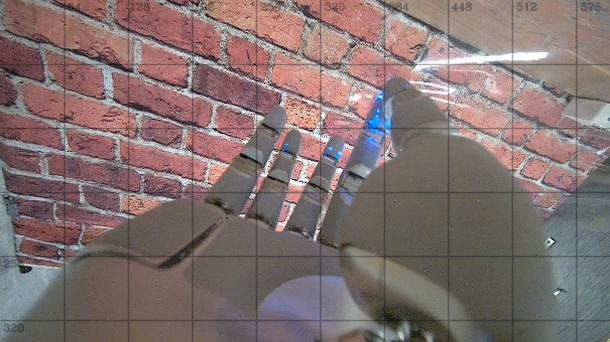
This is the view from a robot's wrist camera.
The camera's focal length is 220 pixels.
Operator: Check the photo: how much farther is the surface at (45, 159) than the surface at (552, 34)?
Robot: 211 millimetres.
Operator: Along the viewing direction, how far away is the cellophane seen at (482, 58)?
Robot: 504 millimetres.
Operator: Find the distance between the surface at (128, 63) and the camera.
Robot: 457 millimetres.
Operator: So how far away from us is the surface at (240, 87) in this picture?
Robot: 489 millimetres.
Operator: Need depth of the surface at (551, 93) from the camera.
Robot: 555 millimetres.
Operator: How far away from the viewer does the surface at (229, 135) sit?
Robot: 534 millimetres.
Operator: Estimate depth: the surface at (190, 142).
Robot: 534 millimetres.
